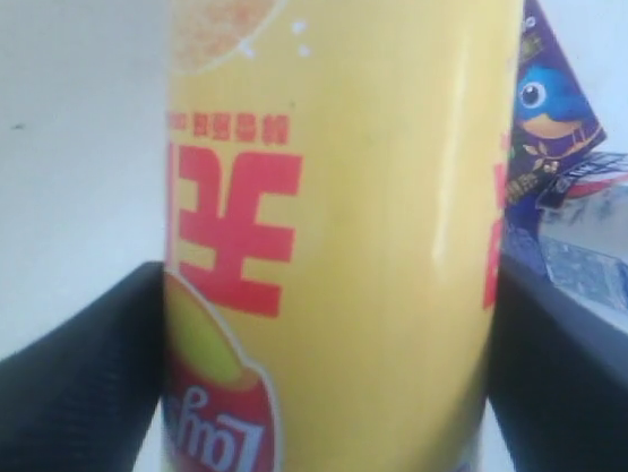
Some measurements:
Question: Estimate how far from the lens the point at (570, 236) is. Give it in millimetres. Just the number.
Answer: 175

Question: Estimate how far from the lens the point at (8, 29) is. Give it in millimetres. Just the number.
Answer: 183

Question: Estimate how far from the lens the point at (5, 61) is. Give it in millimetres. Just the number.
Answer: 184

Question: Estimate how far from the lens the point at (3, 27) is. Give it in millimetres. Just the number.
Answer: 182

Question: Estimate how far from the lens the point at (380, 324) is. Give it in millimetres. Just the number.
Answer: 83

